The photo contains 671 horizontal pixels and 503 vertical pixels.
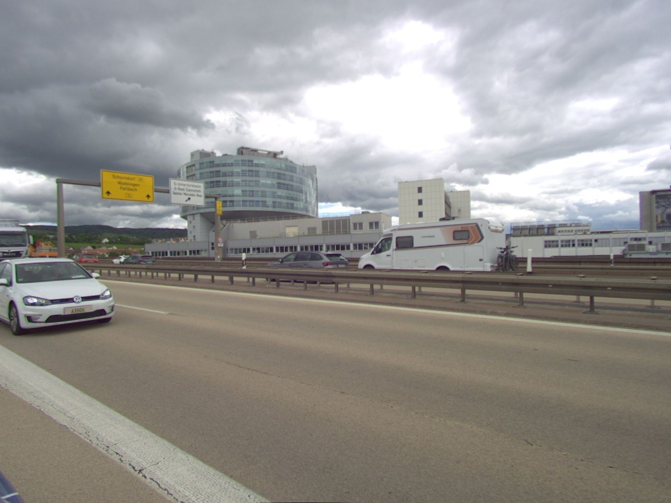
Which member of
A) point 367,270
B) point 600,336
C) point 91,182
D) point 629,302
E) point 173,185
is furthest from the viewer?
point 173,185

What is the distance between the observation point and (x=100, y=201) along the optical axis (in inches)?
1326

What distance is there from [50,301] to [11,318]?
0.75 metres

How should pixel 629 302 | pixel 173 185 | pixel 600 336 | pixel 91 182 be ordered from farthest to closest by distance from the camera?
pixel 173 185 > pixel 91 182 > pixel 629 302 > pixel 600 336

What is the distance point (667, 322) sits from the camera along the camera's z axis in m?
7.32

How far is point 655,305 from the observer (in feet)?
29.2

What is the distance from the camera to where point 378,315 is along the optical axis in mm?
8814

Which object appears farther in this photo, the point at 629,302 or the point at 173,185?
the point at 173,185

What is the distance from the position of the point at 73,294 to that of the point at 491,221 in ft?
47.8

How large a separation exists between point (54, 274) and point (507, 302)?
431 inches

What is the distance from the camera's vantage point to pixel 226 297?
12.7 m

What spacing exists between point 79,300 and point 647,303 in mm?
12205

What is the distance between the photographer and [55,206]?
31.6 m

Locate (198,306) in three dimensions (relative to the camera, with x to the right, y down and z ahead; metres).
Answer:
(-3.62, 1.41, 10.79)

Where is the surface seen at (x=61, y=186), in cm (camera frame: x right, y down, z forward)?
(-2164, -496, 3164)

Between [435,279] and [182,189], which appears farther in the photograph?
[182,189]

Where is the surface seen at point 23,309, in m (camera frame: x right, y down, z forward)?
(-6.51, 1.18, 8.32)

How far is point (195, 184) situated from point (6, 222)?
623 inches

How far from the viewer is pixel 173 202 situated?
1529 inches

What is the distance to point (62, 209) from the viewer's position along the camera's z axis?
31580 mm

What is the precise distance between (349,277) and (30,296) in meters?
7.82

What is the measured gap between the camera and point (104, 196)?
3394 centimetres

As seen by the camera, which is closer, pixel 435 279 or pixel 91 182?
pixel 435 279
